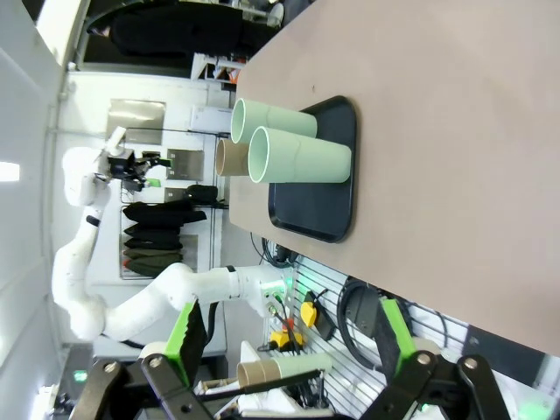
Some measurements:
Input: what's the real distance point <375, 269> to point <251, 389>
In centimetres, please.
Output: about 40.8 centimeters
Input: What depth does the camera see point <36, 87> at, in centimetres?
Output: about 243.2 centimeters
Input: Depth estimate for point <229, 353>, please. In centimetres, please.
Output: about 432.6 centimeters
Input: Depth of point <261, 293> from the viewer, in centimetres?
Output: about 101.2 centimeters
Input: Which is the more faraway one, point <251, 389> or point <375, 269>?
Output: point <251, 389>
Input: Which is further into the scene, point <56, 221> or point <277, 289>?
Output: point <56, 221>
